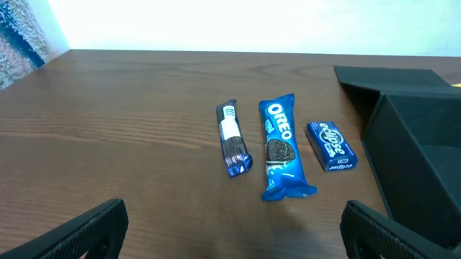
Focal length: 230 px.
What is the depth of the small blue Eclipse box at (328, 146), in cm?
30.4
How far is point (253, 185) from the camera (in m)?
0.28
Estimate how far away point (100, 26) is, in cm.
61.8
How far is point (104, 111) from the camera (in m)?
0.41
